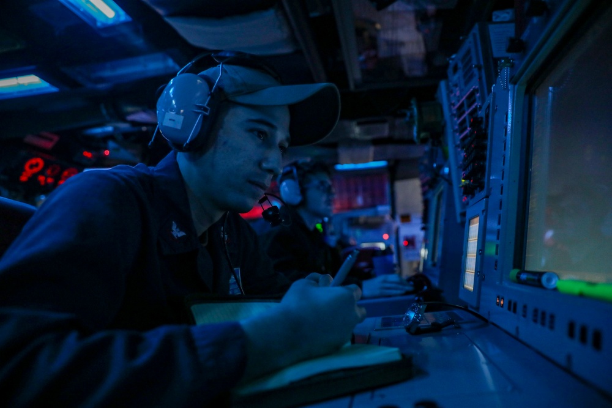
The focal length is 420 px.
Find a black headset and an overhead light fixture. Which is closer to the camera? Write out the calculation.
Black headset: pixel (197, 100), depth ≈ 57.3 cm
Overhead light fixture: pixel (361, 166), depth ≈ 321.9 cm
Comparison: 57.3 < 321.9
Answer: black headset
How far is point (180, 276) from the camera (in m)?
0.56
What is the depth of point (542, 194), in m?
0.54
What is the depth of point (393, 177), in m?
3.44
